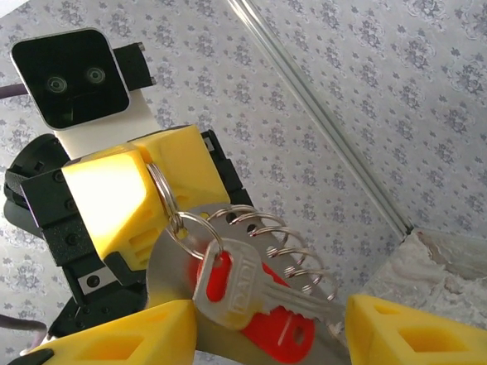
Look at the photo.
Projected onto the approach axis, the distance from the fingertips to the silver key at [253, 293] comes to 0.6 cm.
The lateral shift required before the jaws line up with the silver key at [253, 293] is 0.5 cm left.
